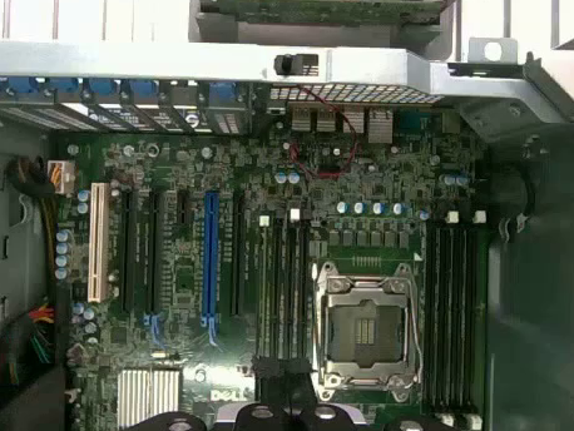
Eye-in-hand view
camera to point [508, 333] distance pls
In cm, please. 35.6 centimeters
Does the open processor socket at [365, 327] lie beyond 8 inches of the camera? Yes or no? Yes
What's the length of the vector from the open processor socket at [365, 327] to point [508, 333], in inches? 3.9 inches
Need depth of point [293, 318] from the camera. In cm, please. 37.1 centimeters
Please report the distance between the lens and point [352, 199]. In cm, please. 37.3 centimeters
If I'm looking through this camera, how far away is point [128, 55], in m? 0.213 meters
